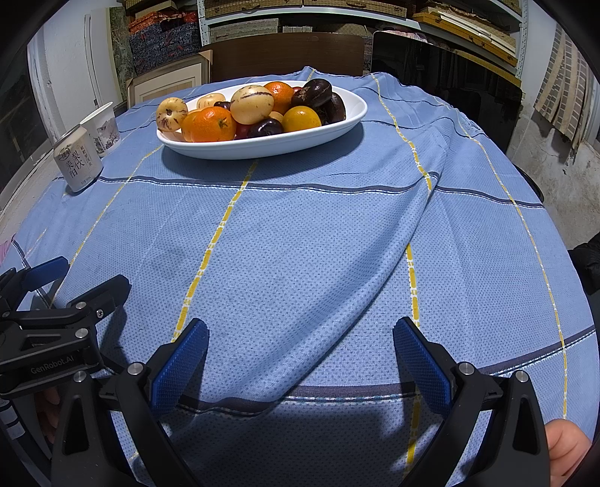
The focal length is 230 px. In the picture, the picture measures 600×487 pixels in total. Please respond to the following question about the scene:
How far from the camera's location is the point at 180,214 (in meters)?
0.164

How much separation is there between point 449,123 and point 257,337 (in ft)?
1.183

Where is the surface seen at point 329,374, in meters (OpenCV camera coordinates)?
(0.014, 0.058, 0.101)

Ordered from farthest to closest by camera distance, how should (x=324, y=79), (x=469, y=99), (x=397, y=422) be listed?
(x=469, y=99), (x=324, y=79), (x=397, y=422)

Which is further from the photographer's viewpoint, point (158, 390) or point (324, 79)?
point (324, 79)

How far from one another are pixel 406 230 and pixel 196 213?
0.494 ft

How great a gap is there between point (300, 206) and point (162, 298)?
0.376ft

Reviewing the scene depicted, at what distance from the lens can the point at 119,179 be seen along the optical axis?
208mm

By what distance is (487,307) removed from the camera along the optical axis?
4.53 inches

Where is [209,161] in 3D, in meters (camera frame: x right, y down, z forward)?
(-0.092, -0.095, 0.206)

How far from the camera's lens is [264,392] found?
0.271ft

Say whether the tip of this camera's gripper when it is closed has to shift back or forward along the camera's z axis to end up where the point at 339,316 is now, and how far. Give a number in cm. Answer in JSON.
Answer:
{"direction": "back", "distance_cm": 2.4}

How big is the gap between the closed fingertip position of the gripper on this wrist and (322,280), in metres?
0.025

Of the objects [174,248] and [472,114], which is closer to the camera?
[174,248]

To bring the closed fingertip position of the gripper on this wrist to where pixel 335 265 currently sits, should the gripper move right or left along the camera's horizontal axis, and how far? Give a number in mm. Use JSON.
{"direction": "right", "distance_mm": 19}

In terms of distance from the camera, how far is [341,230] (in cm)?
15.4

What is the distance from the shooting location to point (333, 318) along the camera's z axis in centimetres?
10.5

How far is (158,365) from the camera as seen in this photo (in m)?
0.065

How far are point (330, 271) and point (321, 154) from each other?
13.3cm

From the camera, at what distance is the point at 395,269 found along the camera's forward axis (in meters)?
0.135

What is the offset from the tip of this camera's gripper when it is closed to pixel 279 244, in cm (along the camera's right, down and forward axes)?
(-1.5, -4.4, 1.8)

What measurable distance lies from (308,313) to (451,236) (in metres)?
0.125

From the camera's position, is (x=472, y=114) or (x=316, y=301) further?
(x=472, y=114)

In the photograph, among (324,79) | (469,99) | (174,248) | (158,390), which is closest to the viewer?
(158,390)

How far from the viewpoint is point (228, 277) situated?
133 mm

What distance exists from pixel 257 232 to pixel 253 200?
3.4 cm

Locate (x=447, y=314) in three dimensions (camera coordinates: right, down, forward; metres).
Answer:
(0.088, 0.035, 0.116)
